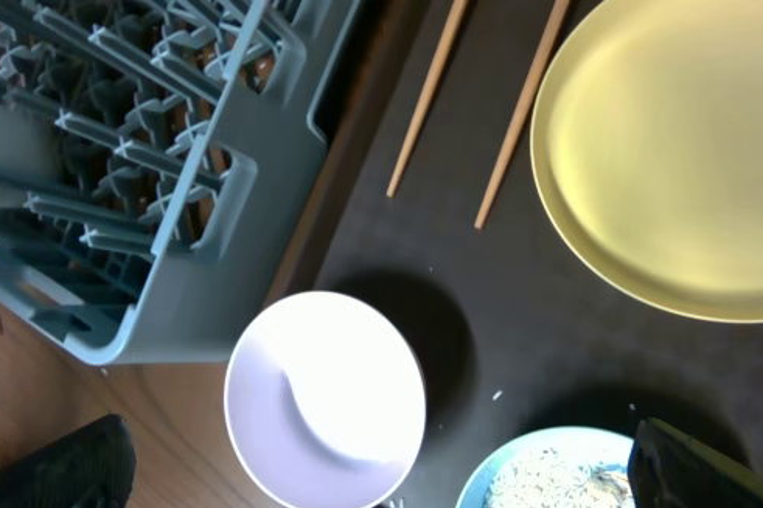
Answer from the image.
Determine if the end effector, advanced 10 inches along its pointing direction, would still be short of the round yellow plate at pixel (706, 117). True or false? false
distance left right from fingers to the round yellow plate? 6.6 inches to the right
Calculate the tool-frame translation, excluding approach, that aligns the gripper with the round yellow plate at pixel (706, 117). 6.6 inches to the right and 1.6 inches up
